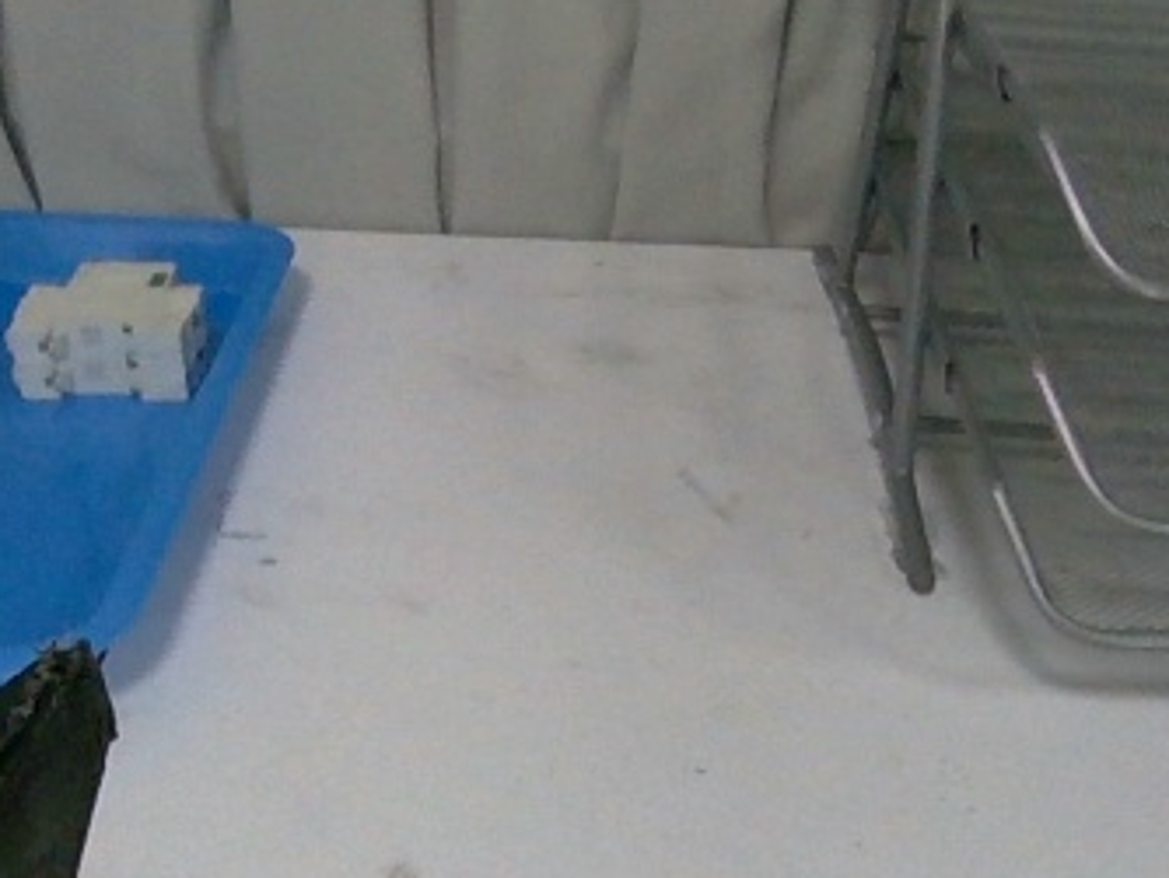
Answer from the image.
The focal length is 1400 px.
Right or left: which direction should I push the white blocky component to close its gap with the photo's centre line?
right
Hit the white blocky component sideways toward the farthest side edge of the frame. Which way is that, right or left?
right
